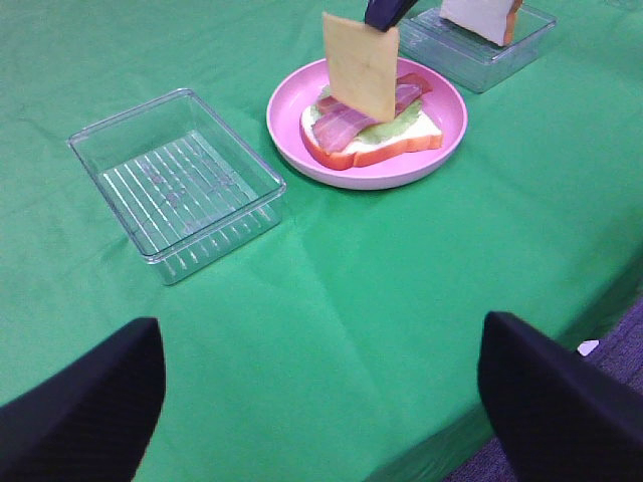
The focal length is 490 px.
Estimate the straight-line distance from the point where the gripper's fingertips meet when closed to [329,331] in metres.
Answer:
0.278

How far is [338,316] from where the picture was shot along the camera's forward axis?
1.316 ft

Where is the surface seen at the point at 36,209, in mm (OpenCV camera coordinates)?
(-276, -9, 488)

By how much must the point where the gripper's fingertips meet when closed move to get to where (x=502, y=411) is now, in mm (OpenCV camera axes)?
(40, 10, -12)

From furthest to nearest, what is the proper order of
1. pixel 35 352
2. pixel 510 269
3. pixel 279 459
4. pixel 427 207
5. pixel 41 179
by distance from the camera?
pixel 41 179, pixel 427 207, pixel 510 269, pixel 35 352, pixel 279 459

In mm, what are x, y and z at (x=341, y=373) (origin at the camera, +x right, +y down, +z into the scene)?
(16, 115, 371)

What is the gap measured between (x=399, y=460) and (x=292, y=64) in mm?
482

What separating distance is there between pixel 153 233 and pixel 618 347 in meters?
1.116

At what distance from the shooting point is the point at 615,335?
116.4 centimetres

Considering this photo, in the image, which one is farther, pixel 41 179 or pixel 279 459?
pixel 41 179

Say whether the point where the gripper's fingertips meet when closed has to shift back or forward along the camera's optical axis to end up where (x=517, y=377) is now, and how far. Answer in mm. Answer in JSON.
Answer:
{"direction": "back", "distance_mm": 20}

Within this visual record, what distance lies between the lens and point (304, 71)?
578 millimetres

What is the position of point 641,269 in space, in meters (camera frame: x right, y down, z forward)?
(0.296, 0.047, 0.460)

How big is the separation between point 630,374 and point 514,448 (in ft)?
4.017

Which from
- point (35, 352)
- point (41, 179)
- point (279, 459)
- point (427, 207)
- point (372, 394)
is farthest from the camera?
point (41, 179)

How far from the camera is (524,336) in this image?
102 millimetres

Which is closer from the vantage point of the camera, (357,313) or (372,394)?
(372,394)

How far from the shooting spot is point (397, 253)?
17.33 inches

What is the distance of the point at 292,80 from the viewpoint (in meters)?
0.569

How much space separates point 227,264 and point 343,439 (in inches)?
6.95

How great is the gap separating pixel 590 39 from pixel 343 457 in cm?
61.5

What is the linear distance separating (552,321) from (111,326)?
352 millimetres

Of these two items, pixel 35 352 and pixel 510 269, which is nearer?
pixel 35 352

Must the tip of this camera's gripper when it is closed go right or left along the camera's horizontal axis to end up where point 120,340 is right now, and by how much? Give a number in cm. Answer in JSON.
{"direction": "left", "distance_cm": 4.1}

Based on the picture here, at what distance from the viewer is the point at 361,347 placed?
383 mm

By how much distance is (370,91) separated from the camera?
48.9 centimetres

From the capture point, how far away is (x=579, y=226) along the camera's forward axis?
45.6 centimetres
